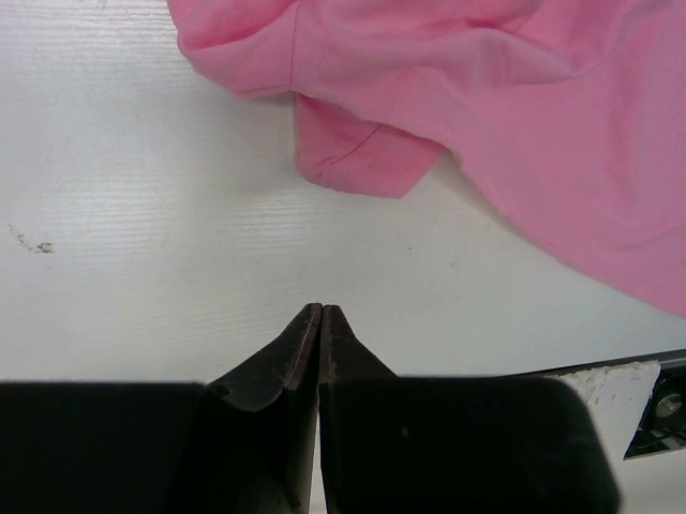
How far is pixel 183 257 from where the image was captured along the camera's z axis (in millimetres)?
246

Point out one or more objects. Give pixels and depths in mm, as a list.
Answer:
- pink sleeve [359, 161]: 240 mm

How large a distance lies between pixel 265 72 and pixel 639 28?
0.737ft

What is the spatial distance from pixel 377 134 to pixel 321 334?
0.513ft

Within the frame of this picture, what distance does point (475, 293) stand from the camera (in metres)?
0.305

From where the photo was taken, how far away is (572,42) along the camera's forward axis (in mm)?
242

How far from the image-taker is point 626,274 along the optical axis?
0.329 m

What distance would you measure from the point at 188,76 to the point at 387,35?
10.2cm

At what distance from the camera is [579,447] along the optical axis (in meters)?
0.031

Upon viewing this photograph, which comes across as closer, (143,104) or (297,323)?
(297,323)

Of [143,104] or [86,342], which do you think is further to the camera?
[86,342]

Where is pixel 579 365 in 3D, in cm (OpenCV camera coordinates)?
(21.1, 8.9, 36.4)

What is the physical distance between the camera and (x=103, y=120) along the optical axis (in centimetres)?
20.9

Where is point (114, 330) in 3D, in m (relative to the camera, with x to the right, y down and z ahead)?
(-0.138, 0.041, 0.255)

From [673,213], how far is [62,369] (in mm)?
442

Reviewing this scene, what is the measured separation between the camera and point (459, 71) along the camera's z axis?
229mm

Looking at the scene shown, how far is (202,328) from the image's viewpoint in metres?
0.268

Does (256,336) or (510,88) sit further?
(256,336)
